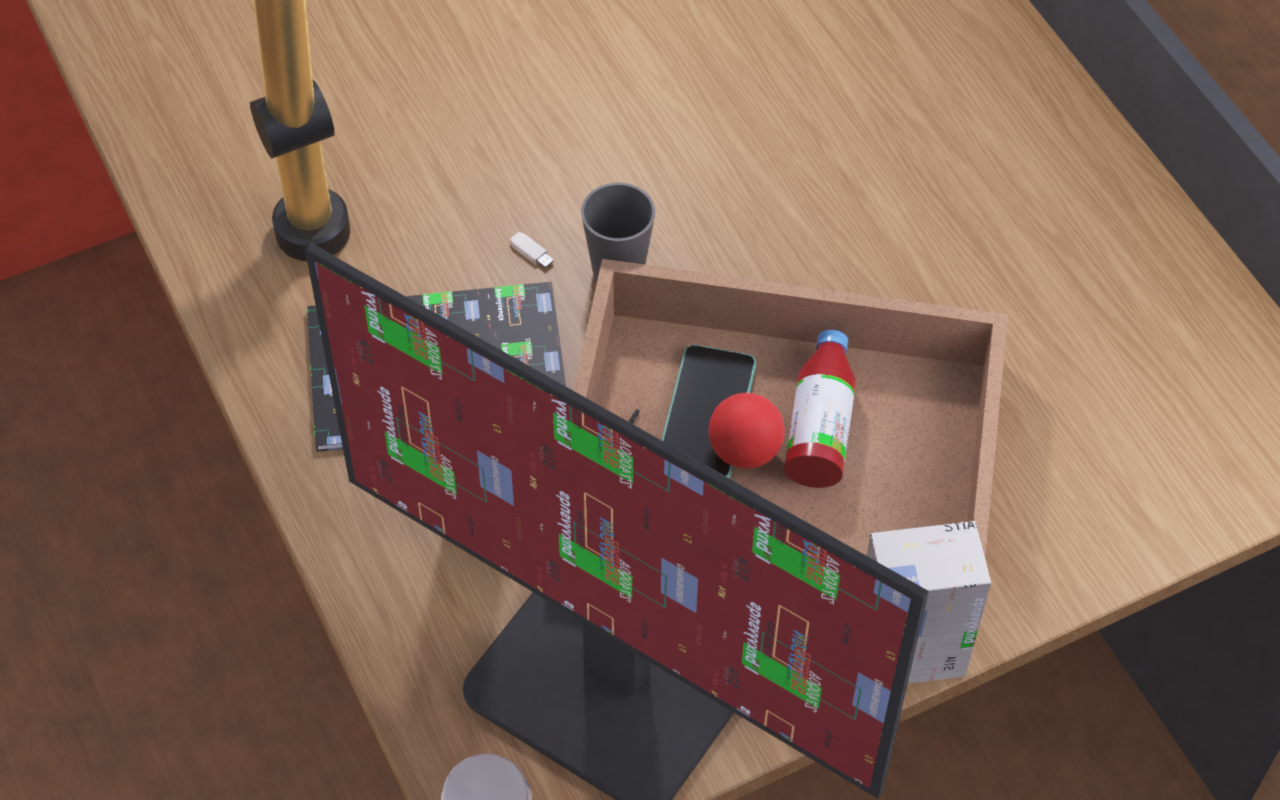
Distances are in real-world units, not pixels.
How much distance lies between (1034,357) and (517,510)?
642mm

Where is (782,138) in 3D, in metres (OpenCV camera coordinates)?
(0.152, -0.280, 2.410)

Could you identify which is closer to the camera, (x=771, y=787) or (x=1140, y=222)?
(x=1140, y=222)

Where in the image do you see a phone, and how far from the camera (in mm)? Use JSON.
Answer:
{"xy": [702, 397], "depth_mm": 2209}

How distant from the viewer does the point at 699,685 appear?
6.253 ft

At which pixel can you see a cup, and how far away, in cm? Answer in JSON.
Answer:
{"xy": [617, 224], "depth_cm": 228.6}

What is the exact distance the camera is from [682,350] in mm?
2251

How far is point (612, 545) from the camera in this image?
1809 mm

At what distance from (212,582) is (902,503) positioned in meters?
1.217

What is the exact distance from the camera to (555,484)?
5.871 ft

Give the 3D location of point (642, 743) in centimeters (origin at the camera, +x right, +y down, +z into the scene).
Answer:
(0.2, 30.5, 200.3)

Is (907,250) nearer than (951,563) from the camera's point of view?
No

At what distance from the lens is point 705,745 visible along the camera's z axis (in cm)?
200.2

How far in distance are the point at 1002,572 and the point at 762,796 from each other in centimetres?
84.6

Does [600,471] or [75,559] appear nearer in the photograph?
[600,471]

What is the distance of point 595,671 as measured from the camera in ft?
6.699

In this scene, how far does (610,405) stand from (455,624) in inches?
11.03

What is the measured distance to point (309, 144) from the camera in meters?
2.183

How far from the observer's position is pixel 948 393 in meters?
2.224
